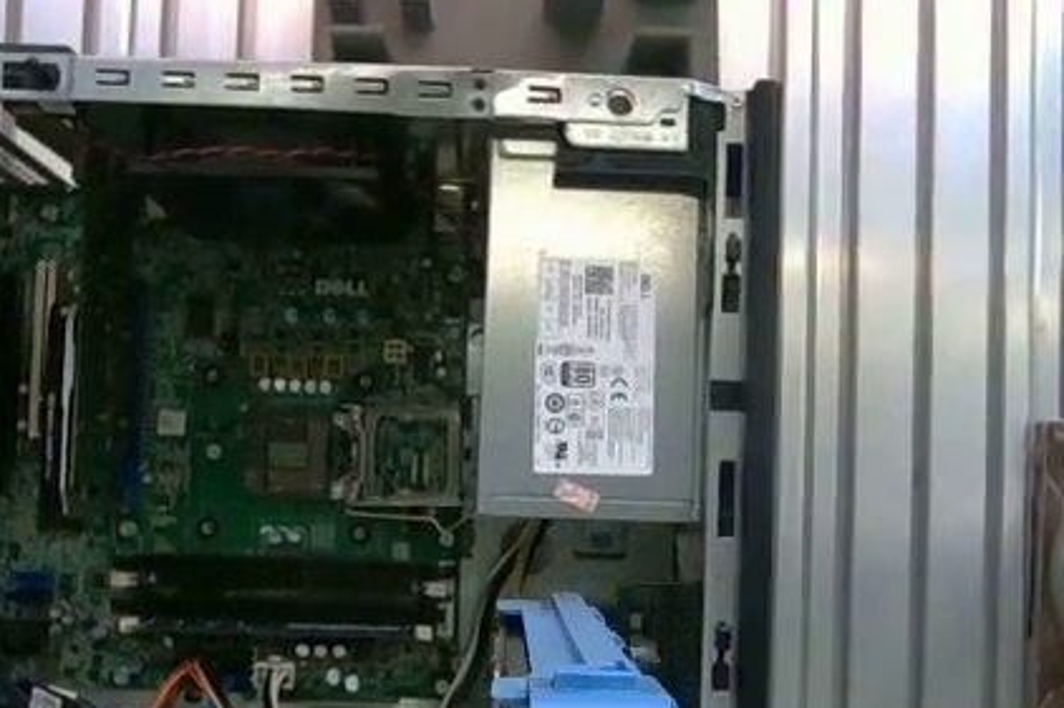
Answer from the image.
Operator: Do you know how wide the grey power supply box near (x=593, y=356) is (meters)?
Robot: 0.078m
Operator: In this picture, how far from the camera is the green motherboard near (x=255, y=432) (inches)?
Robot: 19.4in
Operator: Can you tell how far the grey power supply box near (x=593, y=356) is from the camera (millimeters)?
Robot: 358mm
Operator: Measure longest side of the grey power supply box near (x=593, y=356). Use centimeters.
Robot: 11.9cm
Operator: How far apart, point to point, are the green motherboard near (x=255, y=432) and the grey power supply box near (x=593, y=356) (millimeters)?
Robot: 207mm
